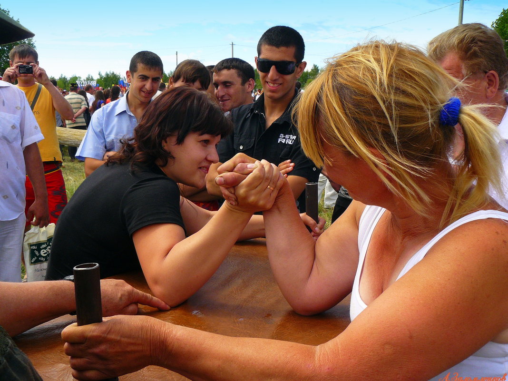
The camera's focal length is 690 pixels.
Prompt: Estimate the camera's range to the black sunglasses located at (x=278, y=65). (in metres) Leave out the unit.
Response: 2.50

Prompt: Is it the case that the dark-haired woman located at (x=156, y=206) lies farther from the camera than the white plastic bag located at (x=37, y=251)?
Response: no

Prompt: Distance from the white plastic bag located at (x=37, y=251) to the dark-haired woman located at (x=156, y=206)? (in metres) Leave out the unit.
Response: 0.93

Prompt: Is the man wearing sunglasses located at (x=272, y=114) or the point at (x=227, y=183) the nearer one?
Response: point at (x=227, y=183)

